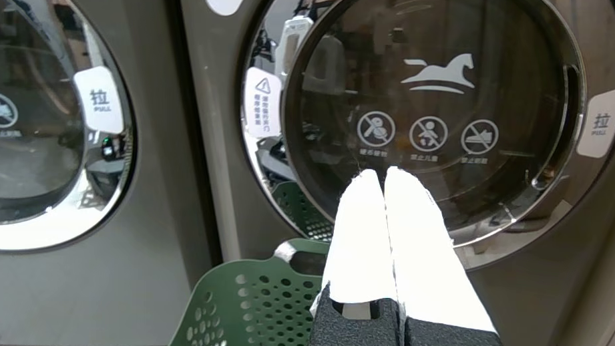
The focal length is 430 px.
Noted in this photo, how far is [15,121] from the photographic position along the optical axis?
0.69 meters

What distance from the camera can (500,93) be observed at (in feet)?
1.90

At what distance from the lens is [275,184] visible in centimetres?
67.2

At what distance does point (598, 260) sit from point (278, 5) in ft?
2.32

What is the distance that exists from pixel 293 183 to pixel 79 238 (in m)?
0.40

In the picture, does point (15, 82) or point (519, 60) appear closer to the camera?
point (519, 60)

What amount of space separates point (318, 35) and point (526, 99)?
0.966 feet

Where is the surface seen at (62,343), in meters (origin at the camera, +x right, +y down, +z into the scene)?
(-0.511, 0.359, 0.941)

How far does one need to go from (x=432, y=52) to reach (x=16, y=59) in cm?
56.7

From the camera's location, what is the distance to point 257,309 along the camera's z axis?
2.600 ft

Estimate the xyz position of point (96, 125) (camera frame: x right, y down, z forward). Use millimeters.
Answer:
(-307, -69, 675)

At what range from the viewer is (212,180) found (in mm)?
724

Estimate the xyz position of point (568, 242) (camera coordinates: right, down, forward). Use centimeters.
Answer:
(43.2, 11.4, 67.8)

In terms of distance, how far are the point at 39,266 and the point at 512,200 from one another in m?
0.83

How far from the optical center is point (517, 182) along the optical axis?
25.15 inches

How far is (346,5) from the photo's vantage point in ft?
1.77

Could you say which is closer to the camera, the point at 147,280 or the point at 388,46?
the point at 388,46

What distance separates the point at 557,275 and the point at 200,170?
641mm

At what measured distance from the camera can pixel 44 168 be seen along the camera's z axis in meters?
0.74

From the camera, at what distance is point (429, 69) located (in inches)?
22.43

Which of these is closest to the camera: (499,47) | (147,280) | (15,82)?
(499,47)

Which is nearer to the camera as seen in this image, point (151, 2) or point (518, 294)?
point (151, 2)

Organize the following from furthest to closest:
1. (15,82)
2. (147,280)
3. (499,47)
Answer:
(147,280), (15,82), (499,47)
